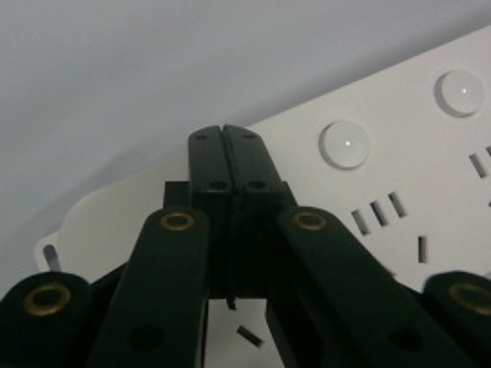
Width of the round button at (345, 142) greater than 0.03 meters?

no

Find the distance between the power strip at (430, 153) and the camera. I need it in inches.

4.8 inches

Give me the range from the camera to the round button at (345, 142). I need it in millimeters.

119 millimeters

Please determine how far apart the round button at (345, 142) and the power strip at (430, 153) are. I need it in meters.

0.028 meters

